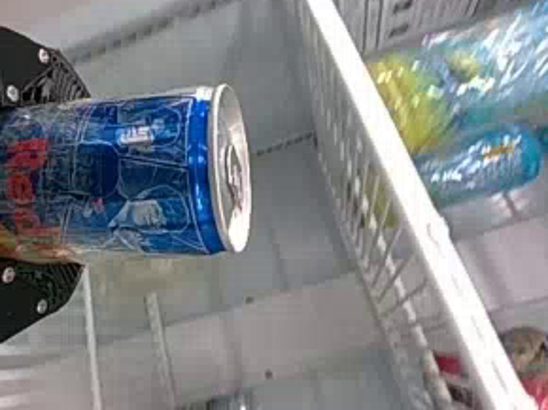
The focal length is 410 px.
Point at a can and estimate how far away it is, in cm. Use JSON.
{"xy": [70, 178], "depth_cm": 11.9}
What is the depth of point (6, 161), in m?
0.123
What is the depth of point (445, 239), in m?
0.181
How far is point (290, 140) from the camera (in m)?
0.572
